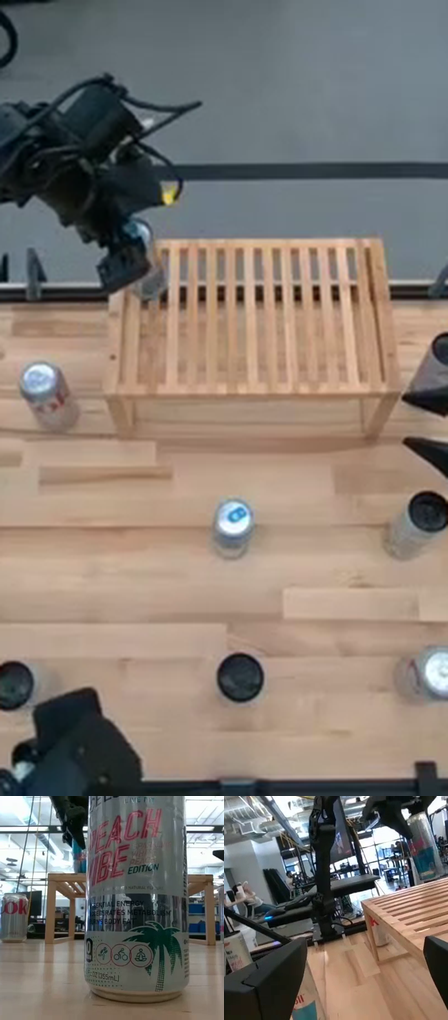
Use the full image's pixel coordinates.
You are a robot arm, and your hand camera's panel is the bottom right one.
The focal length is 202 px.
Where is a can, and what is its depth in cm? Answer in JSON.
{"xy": [419, 849], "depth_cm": 41.9}
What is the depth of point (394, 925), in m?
0.28
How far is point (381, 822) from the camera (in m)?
0.44
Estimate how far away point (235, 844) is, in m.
5.00
